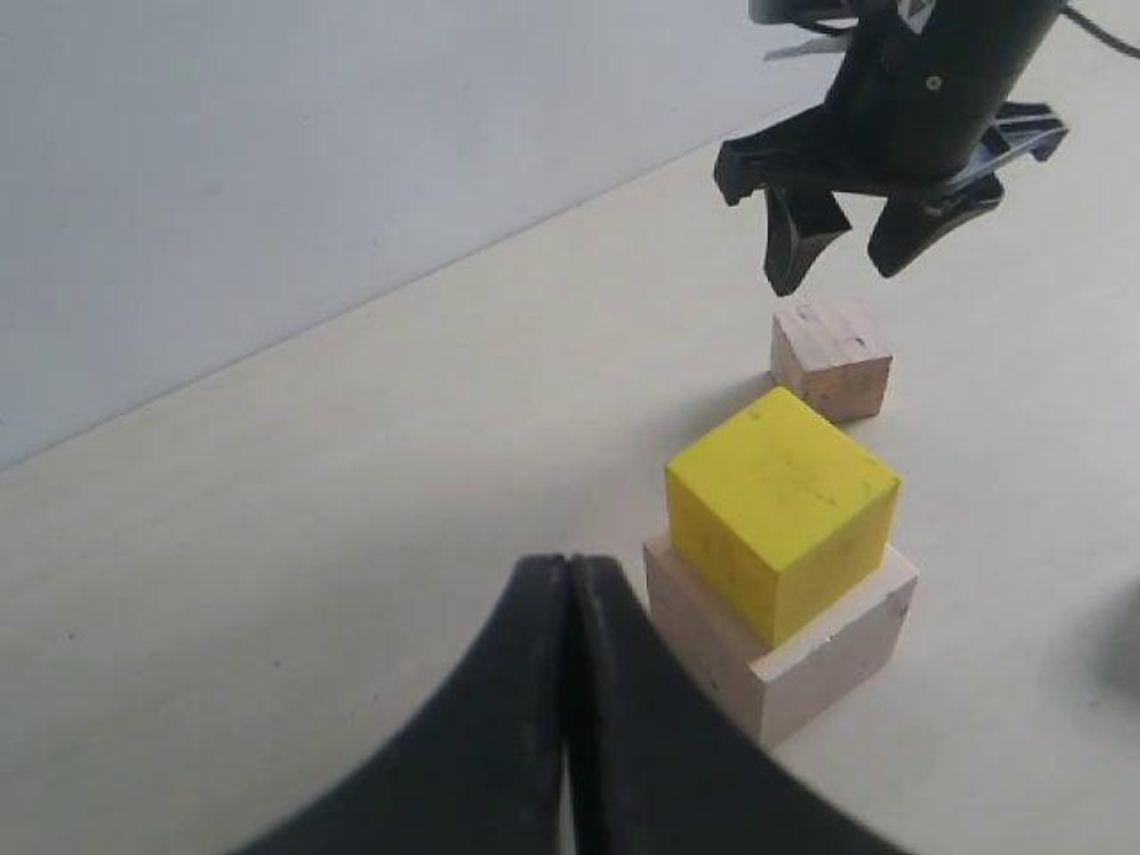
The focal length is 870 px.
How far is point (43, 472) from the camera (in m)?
0.545
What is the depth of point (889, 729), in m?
0.386
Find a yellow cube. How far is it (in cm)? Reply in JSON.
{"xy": [781, 506], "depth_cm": 30.9}
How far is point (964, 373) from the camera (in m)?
0.515
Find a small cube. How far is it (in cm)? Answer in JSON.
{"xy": [829, 351], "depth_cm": 47.3}
